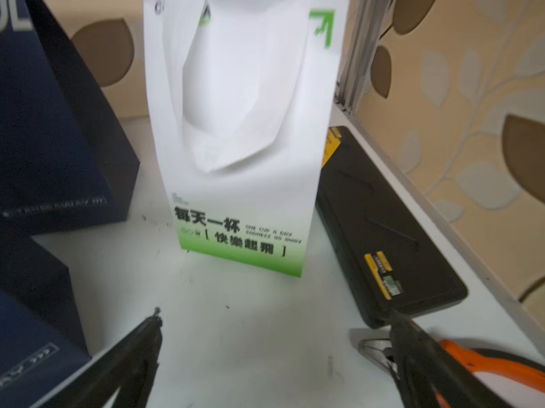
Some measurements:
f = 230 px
depth of the surface at x=84, y=292 = 208 mm
the surface at x=321, y=76 ↔ the surface at x=332, y=263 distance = 165 mm
the surface at x=321, y=76-to-surface at x=332, y=263 depth gap = 107 mm
